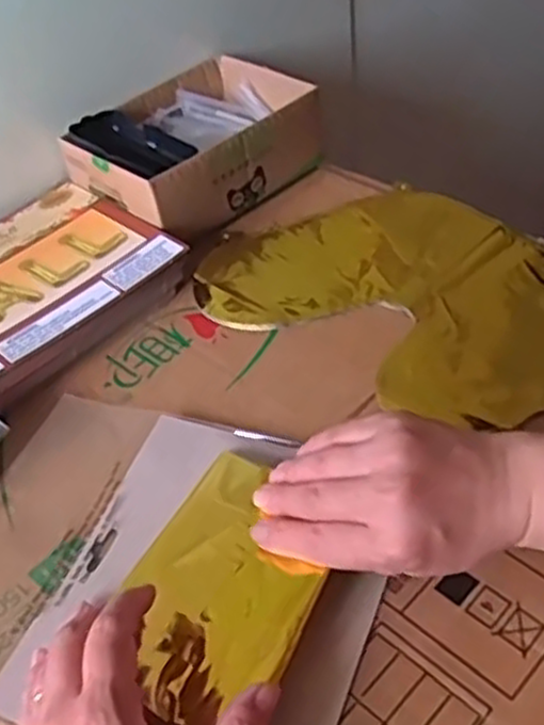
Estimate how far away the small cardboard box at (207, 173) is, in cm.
69.9
